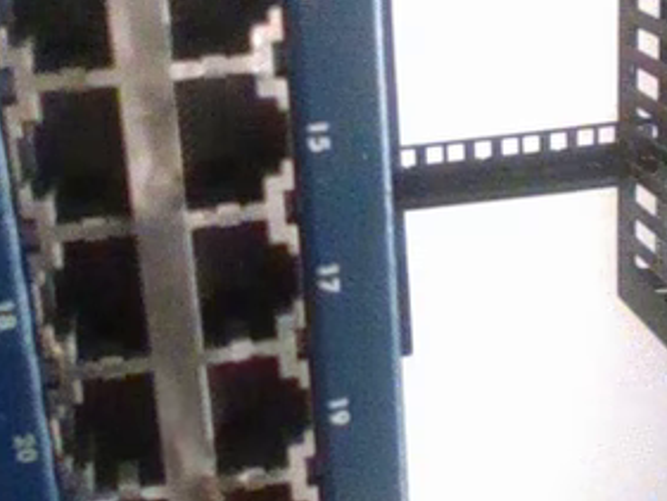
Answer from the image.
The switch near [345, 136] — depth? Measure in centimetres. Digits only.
13.7
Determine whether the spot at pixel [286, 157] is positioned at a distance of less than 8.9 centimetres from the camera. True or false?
False.
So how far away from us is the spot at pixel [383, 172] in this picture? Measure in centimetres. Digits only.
13.8
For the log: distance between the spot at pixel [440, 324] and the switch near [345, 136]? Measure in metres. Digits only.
2.748
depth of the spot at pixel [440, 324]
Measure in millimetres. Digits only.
2873
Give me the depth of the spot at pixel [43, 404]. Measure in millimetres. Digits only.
140
